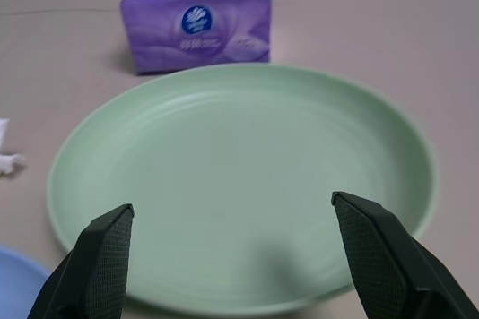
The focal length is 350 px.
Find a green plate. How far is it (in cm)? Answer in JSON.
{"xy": [238, 184], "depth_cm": 21.1}
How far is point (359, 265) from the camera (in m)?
0.10
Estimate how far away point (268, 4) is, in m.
0.27
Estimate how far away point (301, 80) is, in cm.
24.9
